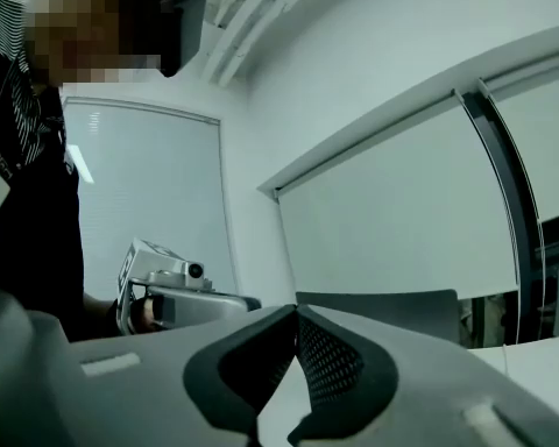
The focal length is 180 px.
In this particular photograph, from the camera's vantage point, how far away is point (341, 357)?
6.1 centimetres

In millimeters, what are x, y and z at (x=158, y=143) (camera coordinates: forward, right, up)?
(935, -749, 481)

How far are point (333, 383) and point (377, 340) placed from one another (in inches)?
1.26

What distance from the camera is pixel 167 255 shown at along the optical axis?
0.208m

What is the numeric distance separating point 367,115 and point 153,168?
113.6 centimetres

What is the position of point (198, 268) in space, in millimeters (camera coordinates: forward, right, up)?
(219, -106, -58)

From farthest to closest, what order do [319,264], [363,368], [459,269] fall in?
[319,264], [459,269], [363,368]

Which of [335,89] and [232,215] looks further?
[232,215]

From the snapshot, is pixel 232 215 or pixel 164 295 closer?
pixel 164 295

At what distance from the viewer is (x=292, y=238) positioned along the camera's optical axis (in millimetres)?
1170

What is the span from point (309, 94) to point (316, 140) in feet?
1.021

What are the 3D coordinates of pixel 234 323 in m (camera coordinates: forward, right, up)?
(0.082, -0.023, -0.050)

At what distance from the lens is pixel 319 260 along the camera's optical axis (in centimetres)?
99.2

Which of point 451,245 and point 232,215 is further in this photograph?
point 232,215

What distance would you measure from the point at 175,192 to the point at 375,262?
111.8 cm

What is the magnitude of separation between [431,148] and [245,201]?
3.459 feet

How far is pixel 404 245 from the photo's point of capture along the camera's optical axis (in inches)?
24.46

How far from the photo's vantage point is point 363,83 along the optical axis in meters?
0.593

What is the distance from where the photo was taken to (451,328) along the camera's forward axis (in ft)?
1.257

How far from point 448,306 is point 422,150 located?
23.76 inches

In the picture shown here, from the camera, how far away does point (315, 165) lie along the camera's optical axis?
39.47 inches

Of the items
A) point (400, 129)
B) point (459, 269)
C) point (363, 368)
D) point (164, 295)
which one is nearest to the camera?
point (363, 368)

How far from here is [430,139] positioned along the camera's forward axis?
510 millimetres
